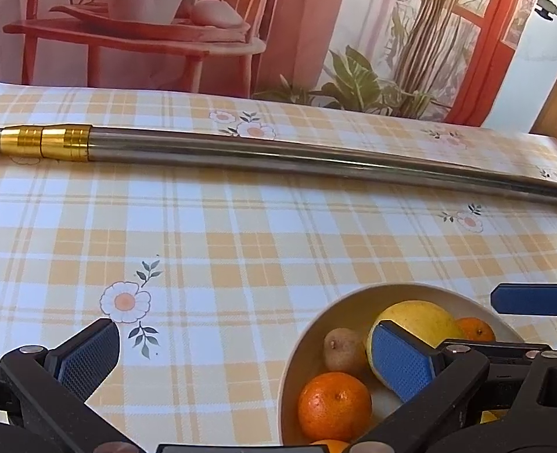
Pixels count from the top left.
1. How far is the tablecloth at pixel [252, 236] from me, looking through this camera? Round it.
32 centimetres
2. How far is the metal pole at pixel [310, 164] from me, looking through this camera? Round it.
37 centimetres
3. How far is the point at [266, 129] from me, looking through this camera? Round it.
44 centimetres
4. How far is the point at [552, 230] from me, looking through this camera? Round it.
43 centimetres
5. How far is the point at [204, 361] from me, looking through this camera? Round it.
24 centimetres
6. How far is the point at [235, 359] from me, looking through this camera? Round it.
24 centimetres
